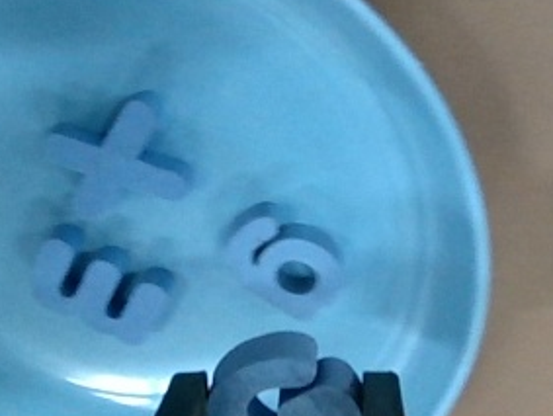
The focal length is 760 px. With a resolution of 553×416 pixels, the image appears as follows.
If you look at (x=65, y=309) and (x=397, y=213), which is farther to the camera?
(x=65, y=309)

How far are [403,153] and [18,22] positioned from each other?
101 mm

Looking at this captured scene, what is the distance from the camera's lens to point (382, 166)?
190mm

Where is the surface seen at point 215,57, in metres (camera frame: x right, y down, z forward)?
(-0.015, -0.037, 0.186)

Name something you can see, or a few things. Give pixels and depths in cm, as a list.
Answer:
- blue letter [286, 399]: 14.8 cm

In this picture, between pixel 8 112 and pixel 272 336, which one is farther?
pixel 8 112

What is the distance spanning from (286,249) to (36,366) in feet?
0.307

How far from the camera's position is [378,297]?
8.26 inches

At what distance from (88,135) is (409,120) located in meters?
0.085

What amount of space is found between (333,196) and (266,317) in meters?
0.046

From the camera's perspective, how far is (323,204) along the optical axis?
0.666 ft

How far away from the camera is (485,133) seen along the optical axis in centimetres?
19.6

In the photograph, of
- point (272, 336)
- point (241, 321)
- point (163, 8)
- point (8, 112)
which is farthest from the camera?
point (241, 321)

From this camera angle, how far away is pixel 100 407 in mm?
250

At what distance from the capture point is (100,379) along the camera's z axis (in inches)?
9.65

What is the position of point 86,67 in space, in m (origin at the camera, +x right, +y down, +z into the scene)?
(-0.048, -0.036, 0.193)

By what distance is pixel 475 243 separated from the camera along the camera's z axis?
0.177 m

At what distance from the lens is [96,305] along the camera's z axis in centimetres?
21.9
